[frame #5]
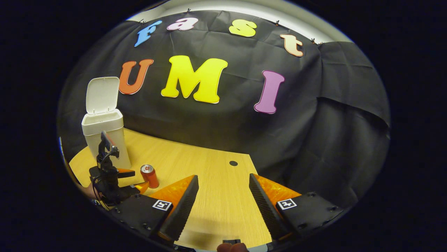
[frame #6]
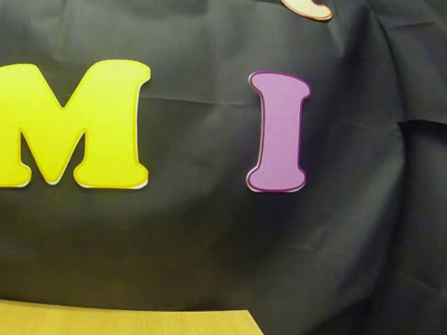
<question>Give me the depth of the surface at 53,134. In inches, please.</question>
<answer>roughly 20.0in</answer>
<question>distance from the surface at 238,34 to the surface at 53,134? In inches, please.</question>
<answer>roughly 20.3in</answer>
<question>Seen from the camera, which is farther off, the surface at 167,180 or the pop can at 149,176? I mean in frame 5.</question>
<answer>the surface at 167,180</answer>
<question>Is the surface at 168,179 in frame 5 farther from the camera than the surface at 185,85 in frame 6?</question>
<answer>no</answer>
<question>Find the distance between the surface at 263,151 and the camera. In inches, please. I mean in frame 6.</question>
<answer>roughly 25.6in</answer>
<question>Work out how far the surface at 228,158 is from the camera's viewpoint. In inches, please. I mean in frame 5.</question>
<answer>roughly 28.5in</answer>
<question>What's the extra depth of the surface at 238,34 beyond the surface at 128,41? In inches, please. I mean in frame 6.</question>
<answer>roughly 3.6in</answer>
